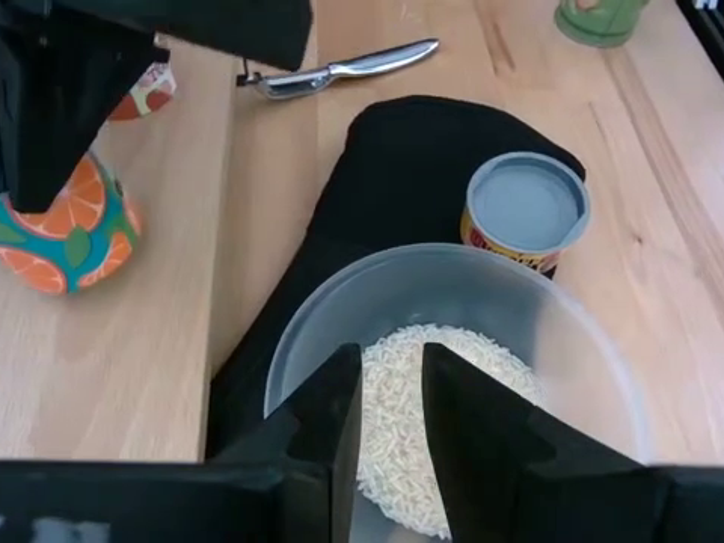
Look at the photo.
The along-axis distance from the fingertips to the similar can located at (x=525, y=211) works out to 17 cm.
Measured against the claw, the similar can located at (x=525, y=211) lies right.
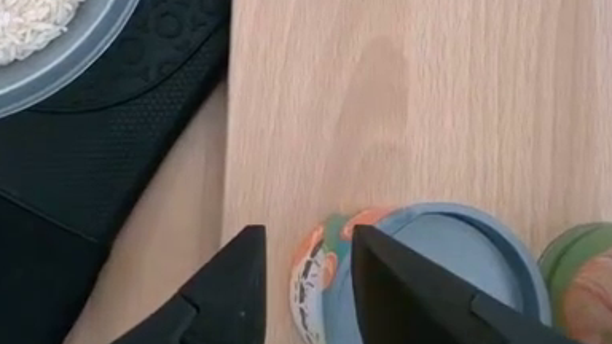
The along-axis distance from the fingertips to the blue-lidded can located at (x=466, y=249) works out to 3 cm.
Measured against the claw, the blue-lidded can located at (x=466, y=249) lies right.
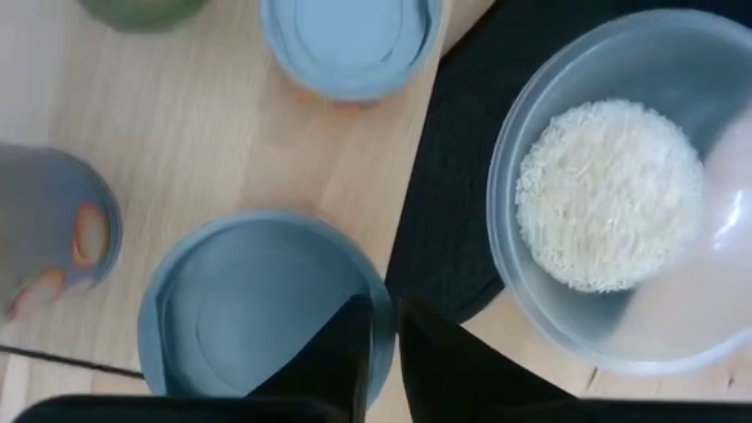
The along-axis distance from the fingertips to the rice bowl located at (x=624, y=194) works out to 11 cm.
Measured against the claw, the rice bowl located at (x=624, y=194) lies right.
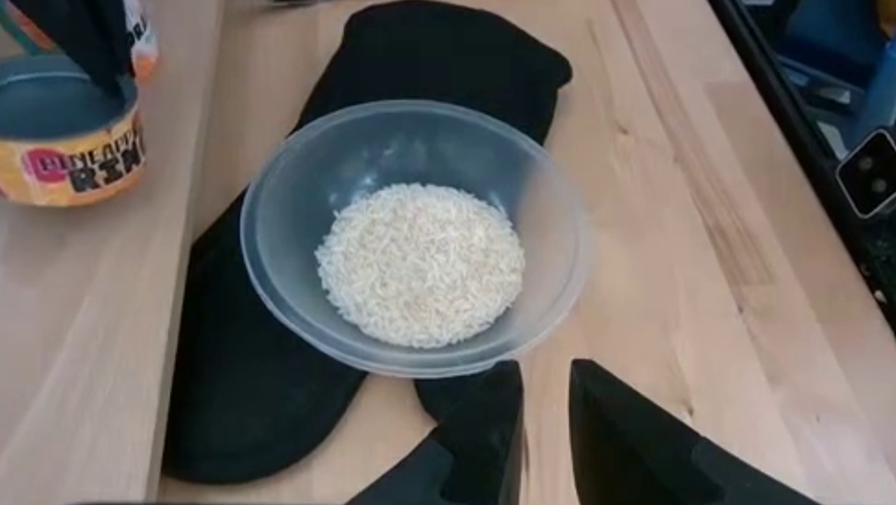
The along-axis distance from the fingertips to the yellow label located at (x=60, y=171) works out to 13 cm.
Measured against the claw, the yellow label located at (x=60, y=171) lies left.
